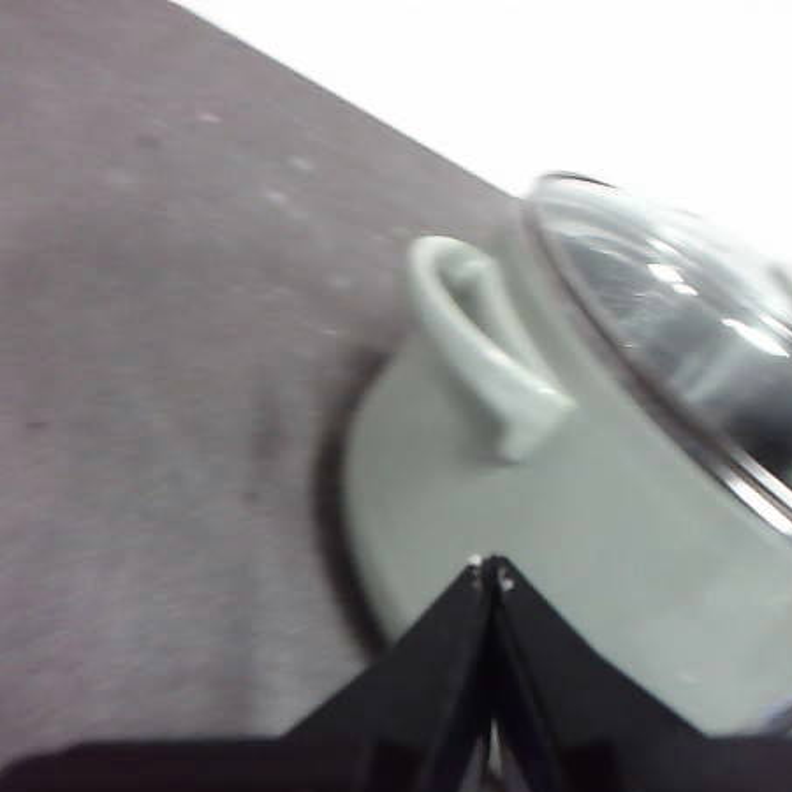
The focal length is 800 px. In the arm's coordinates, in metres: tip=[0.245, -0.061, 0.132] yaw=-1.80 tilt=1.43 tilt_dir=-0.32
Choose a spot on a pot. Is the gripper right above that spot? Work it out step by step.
Pot: pixel (618, 511)
Going straight down, the gripper lands: below the image
Error right in the image ≈ 0.045 m
Error up in the image ≈ 0.065 m
Image right, in the arm's axes = (cos(yaw), sin(yaw)) = (cos(-1.80), sin(-1.80)) = (-0.227, -0.974)
Image up, in the arm's axes = (-sin(yaw), cos(yaw)) = (0.974, -0.227)
Move = error right × image right + error up × image up = 0.045 × (-0.227, -0.974) + 0.065 × (0.974, -0.227) = (0.053, -0.059) m
Goal = tip + move = (0.245, -0.061) + (0.053, -0.059) = (0.298, -0.120) m
Distance to move = √(0.053² + (-0.059)²) = 0.079 m
Lined up (within 0.02 m)? 0.079 ≥ 0.02, so no
